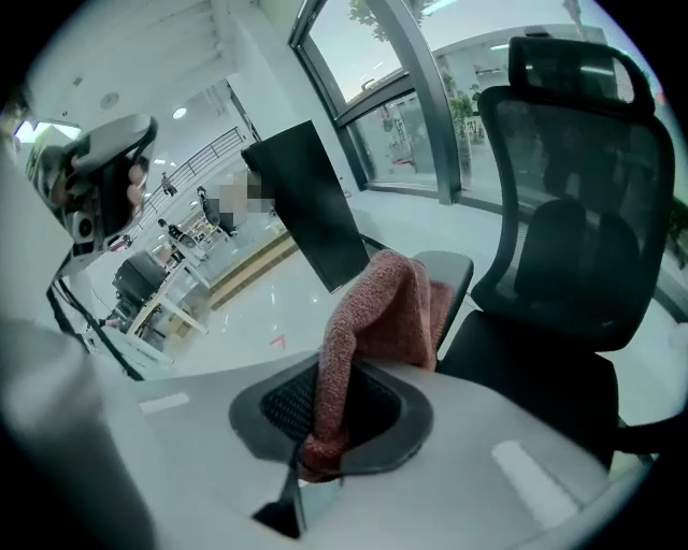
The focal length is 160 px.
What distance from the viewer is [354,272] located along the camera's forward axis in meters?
1.228

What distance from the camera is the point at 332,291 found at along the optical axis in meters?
1.233

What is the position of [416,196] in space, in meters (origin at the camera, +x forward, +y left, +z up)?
(0.972, -0.505, 0.507)

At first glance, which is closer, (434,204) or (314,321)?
(434,204)

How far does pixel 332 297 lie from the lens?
4.037 feet

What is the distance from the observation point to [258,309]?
1497 mm

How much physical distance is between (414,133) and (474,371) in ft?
3.788

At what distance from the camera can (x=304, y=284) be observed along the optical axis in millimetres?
1486

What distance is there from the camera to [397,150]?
0.962 meters

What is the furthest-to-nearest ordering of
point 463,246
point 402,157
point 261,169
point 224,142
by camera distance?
point 224,142 → point 402,157 → point 261,169 → point 463,246

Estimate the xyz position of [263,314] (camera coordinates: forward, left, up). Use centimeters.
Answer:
(142.0, 72.5, -40.2)

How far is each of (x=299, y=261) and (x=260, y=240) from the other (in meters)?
1.039

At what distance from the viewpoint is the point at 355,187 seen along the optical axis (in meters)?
1.454

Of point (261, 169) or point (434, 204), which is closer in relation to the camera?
point (261, 169)

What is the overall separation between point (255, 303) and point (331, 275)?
101.1cm

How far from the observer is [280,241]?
86.29 inches

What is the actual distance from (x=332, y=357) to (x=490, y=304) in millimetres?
462
